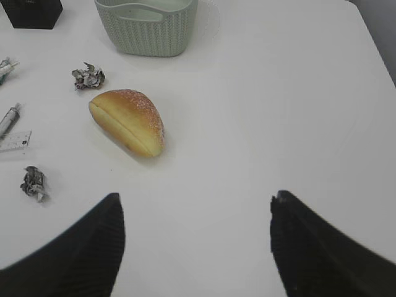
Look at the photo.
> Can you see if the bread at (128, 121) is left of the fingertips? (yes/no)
Yes
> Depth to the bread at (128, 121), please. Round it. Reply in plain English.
About 36 centimetres from the camera.
